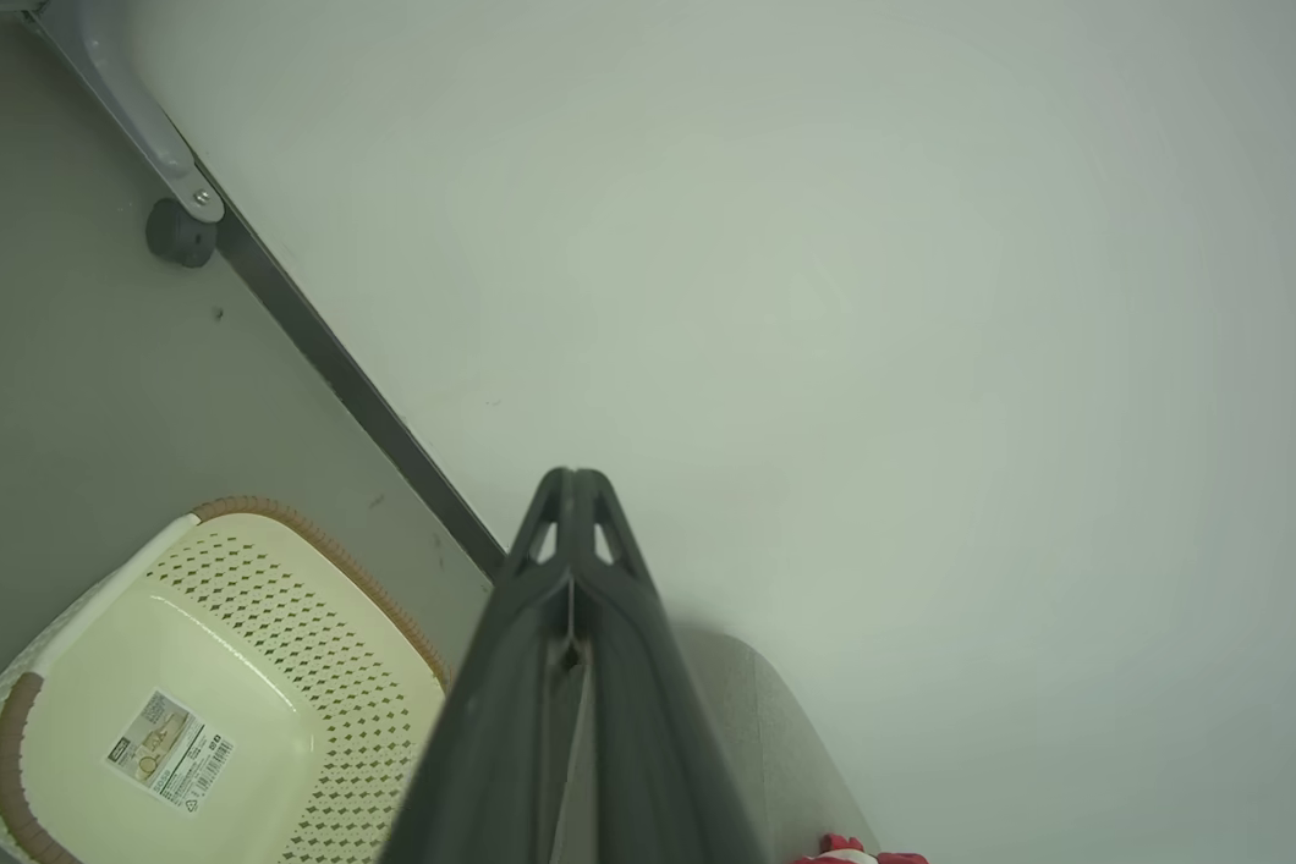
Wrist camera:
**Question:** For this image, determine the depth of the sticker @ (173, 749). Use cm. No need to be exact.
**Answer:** 45 cm.

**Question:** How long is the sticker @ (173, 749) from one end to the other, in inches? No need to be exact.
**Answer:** 3 in.

